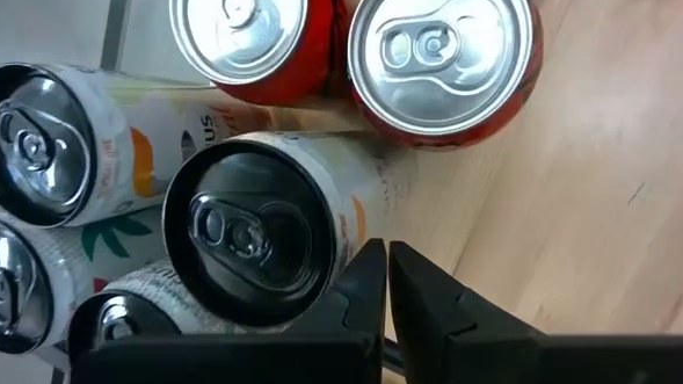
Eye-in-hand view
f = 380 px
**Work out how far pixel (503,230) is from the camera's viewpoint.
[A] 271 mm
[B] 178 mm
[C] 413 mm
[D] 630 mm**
A

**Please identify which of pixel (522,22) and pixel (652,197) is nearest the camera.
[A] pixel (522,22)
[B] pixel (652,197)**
A

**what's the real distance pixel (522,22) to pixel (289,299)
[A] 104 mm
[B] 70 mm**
A

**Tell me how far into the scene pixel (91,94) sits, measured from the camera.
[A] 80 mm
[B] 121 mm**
B

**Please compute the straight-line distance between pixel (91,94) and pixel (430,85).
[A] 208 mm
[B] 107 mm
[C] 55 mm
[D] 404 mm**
B

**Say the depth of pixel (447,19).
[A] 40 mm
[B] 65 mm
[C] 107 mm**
C

